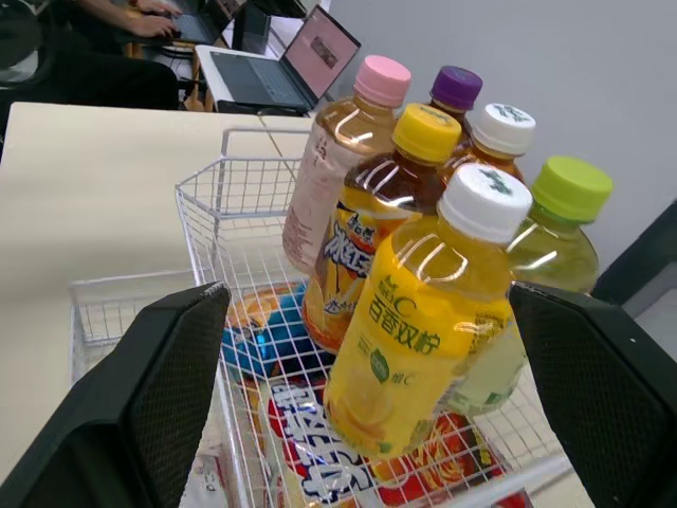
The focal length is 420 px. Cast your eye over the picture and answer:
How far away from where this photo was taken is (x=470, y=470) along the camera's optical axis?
304 millimetres

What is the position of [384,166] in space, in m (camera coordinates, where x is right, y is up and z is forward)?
(0.021, 0.046, 0.210)

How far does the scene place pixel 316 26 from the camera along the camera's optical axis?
1239 millimetres

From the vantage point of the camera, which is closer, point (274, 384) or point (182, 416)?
point (182, 416)

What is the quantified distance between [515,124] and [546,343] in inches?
6.30

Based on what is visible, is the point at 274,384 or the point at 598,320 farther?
the point at 274,384

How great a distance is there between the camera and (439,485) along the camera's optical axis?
0.959 feet

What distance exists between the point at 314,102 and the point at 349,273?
103.8 centimetres

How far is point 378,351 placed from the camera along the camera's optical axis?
0.591 feet

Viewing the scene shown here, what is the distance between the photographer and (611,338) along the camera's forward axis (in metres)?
0.069

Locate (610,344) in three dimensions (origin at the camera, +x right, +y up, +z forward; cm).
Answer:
(4.4, -1.4, 6.8)

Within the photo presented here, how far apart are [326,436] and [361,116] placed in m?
0.215

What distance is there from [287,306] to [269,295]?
19 millimetres

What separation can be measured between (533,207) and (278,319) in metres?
0.216

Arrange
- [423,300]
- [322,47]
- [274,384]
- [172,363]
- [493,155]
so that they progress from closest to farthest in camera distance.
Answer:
1. [172,363]
2. [423,300]
3. [493,155]
4. [274,384]
5. [322,47]

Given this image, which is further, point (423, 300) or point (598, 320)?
point (423, 300)

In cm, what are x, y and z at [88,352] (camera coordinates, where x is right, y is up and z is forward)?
(-23.0, -8.6, 37.0)

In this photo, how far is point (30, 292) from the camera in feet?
1.305

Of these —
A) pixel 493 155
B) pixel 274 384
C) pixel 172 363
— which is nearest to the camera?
pixel 172 363

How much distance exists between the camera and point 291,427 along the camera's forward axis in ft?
0.963

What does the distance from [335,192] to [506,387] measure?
0.151 m

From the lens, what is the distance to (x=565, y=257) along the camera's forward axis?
0.605ft

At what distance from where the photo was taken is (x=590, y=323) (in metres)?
0.073
